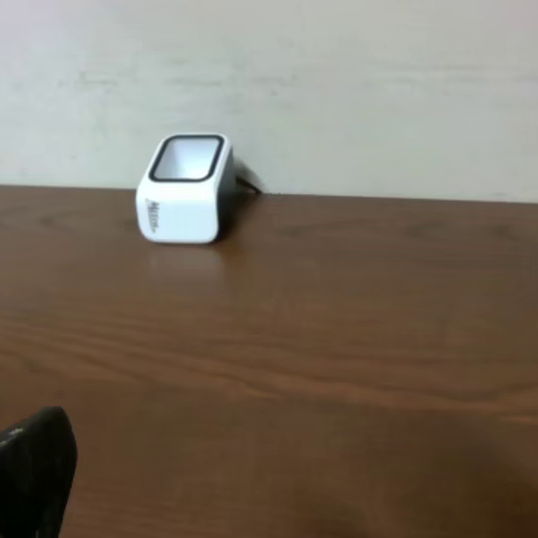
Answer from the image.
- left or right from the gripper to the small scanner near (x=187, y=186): Left.
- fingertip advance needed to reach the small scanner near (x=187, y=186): 40.5 centimetres.
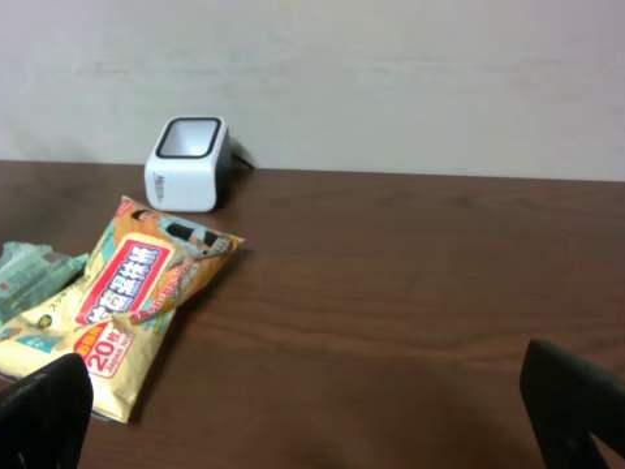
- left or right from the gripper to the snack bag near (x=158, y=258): Left.
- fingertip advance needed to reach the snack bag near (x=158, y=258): 23.0 centimetres.
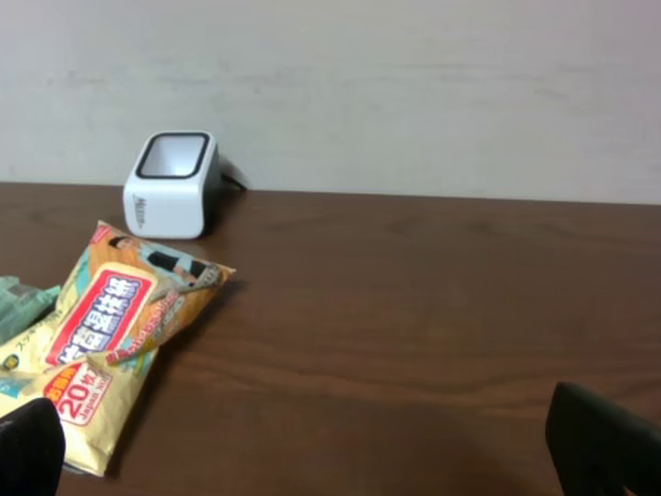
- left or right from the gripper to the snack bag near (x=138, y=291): Left.
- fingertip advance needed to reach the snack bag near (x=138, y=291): 23.0 centimetres.
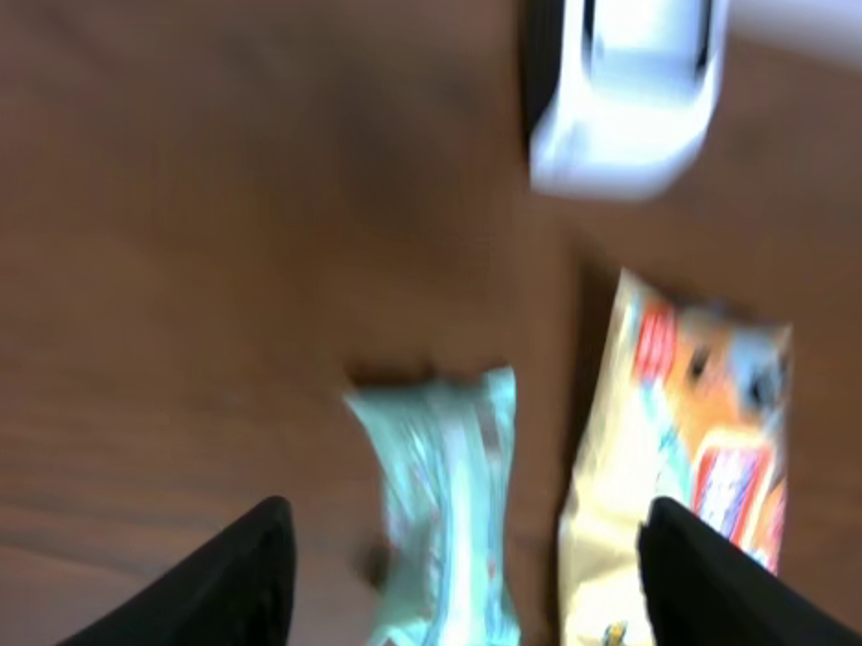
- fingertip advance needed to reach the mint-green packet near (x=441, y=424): 14.1 centimetres.
